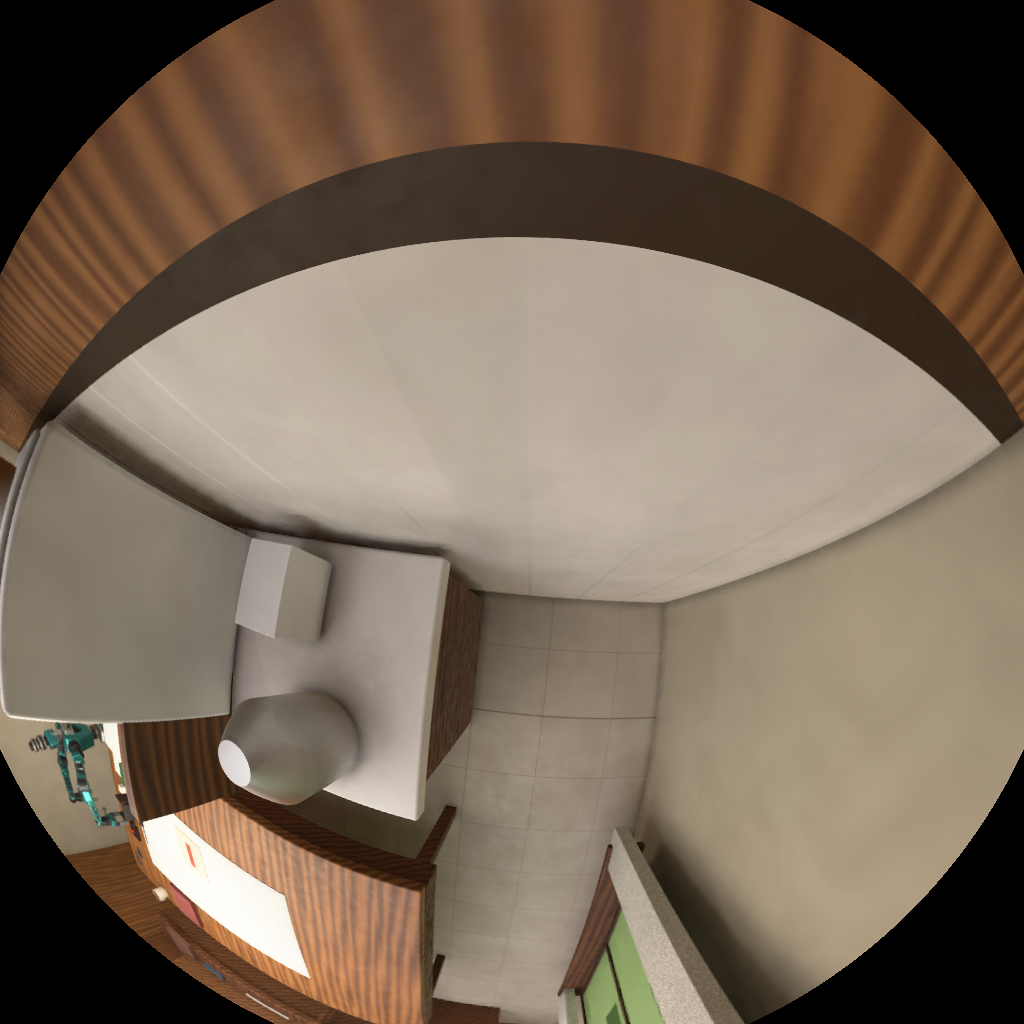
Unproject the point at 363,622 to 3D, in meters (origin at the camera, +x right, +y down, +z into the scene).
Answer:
(-0.382, 0.284, 0.787)

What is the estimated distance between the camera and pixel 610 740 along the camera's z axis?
1.405 meters

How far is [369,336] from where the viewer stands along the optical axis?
0.749 feet

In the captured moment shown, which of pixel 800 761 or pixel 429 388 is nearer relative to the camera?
pixel 429 388

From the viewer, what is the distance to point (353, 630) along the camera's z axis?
2.558 ft

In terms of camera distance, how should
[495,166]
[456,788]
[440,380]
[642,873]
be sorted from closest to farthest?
1. [495,166]
2. [440,380]
3. [642,873]
4. [456,788]

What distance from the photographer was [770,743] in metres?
0.583

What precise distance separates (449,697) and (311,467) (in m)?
0.895

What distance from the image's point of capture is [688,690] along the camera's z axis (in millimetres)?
1169

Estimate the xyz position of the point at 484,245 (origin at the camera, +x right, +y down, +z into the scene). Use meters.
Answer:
(-0.016, -0.155, 0.155)

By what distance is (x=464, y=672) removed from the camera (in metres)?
1.266

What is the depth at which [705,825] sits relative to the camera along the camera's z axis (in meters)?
0.686

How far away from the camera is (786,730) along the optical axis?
1.780 feet

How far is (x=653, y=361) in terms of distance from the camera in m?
0.227

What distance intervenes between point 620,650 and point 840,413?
1593 mm

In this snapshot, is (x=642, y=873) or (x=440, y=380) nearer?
(x=440, y=380)

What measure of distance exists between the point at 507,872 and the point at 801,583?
202.7cm

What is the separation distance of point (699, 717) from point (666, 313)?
140.0 cm

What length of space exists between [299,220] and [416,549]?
882 mm

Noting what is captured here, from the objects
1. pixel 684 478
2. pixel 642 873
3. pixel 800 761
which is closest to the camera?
pixel 684 478

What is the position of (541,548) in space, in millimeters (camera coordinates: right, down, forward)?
(68, 84, 781)

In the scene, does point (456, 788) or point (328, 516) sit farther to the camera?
point (456, 788)

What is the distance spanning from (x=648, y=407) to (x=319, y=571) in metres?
0.840
